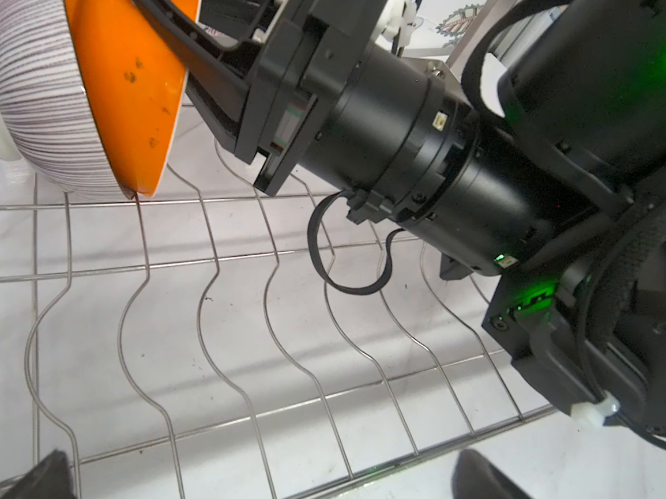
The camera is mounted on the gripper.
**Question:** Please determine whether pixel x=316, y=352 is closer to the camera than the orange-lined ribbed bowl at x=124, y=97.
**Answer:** no

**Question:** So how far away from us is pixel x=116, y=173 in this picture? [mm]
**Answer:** about 176 mm

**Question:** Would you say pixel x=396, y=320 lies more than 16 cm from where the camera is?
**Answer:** yes

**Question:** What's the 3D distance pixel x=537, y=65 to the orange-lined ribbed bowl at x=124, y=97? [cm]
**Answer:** about 15.7 cm

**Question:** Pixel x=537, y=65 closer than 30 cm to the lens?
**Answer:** yes

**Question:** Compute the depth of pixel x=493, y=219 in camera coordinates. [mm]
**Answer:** about 171 mm

